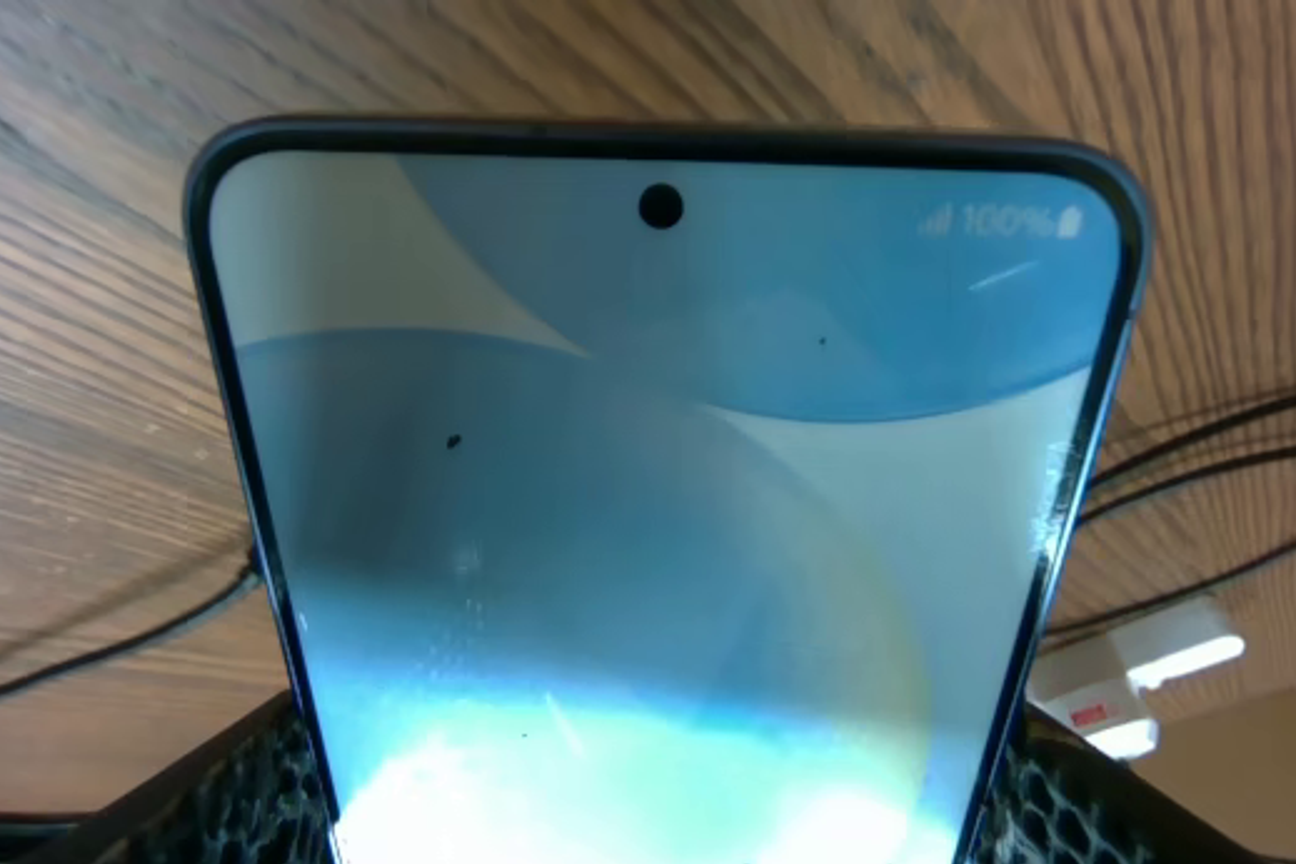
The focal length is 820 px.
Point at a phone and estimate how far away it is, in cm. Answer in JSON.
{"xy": [670, 378], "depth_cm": 6.9}
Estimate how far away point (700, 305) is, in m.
0.067
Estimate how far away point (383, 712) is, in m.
0.085
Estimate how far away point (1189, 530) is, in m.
0.346
